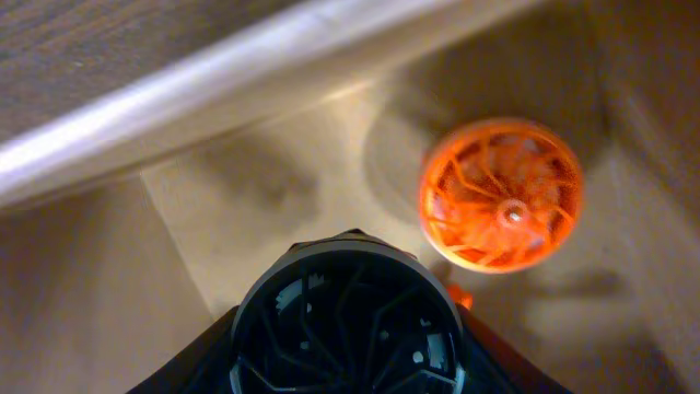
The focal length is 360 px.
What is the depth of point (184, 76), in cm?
14.2
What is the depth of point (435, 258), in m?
0.148
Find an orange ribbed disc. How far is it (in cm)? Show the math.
Pixel: (501, 184)
Endpoints: (420, 195), (581, 195)
Span in pixels = 581 - 420 = 161 px
Real span ≈ 5.0 cm
Distance = focal length × real span / span in pixels = 360 × 5.0 / 161 = 11.2 cm
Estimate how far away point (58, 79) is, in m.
0.150
